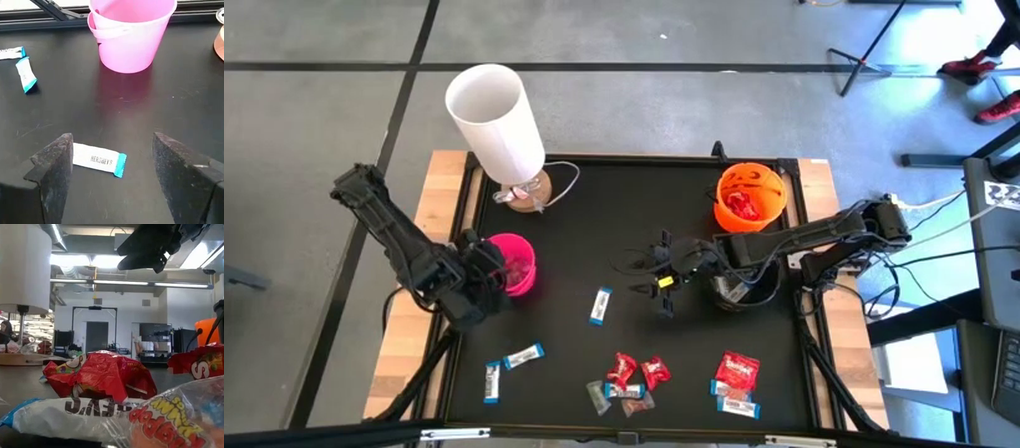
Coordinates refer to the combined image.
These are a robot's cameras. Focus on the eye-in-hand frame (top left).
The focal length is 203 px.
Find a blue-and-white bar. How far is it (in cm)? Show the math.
Pixel: (99, 162)
Opposite edges: (95, 169), (101, 147)
Apparent span = sqrt((101 - 95)^2 + (169 - 147)^2) = 23 px
Physical span: about 3.2 cm
Distance = focal length * physical span / apparent span = 203 * 3.2 / 23 = 28.2 cm
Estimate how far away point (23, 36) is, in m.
0.500
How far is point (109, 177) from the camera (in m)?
0.280
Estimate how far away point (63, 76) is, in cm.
40.5
